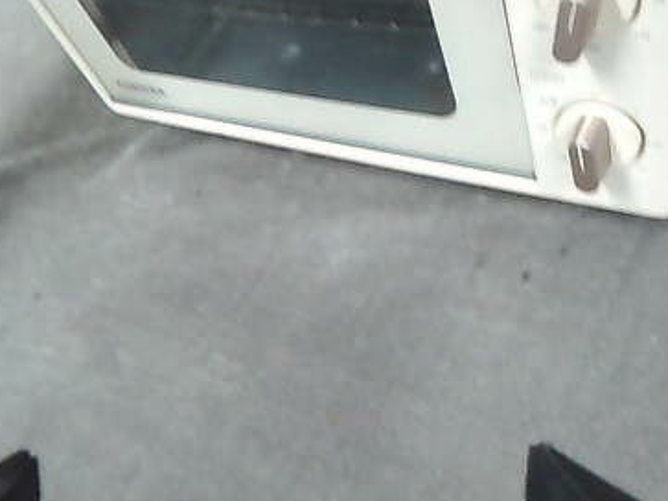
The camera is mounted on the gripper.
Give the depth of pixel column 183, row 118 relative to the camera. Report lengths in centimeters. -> 53.5 cm
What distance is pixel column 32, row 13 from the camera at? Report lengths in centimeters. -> 70.7 cm
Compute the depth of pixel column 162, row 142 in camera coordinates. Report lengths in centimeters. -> 56.3 cm
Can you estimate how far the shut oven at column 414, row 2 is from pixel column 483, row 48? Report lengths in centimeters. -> 3.4 cm
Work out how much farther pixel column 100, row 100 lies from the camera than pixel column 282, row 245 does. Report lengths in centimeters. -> 13.0 cm
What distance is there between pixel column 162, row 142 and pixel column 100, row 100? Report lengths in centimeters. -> 8.3 cm
